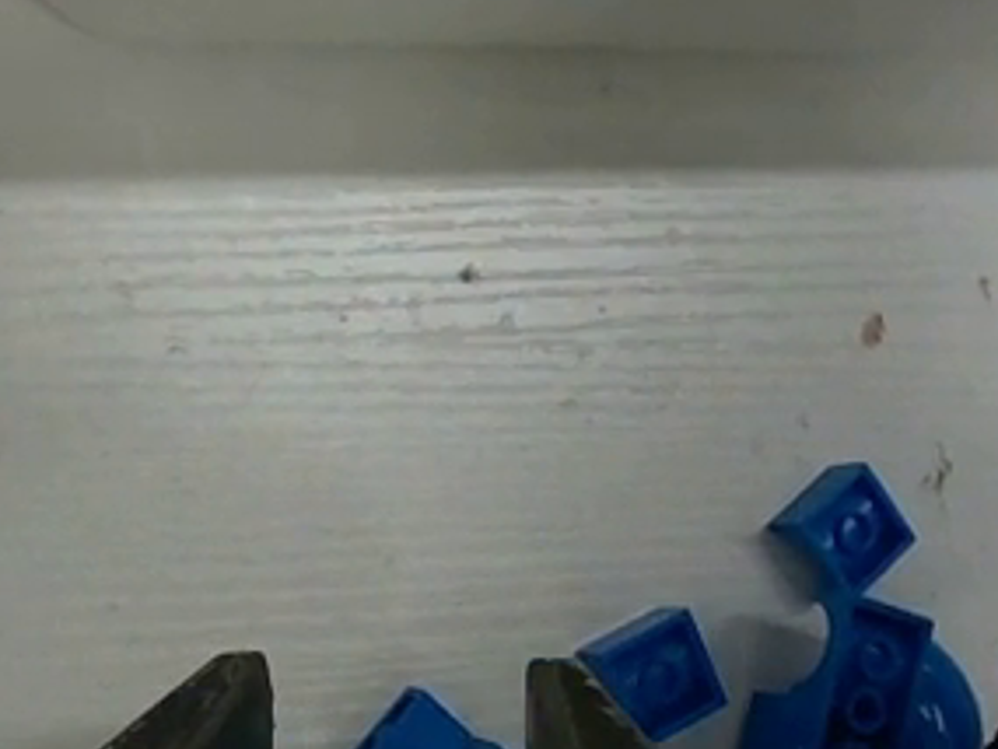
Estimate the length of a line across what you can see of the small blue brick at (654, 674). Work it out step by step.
Actual size ≈ 1.8 cm
Endpoints: (630, 625), (682, 729)
Size in pixels = √((682 − 630)² + (729 − 625)²) = 116 px
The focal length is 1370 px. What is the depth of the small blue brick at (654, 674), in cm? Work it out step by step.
Depth = focal length × actual size / size in pixels = 1370 × 1.8 / 116 = 21.3 cm
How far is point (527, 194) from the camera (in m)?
0.203
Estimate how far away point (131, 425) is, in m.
0.182
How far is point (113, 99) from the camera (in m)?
0.183
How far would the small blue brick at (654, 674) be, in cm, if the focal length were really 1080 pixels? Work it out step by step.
Depth = focal length × actual size / size in pixels = 1080 × 1.8 / 116 = 16.8 cm
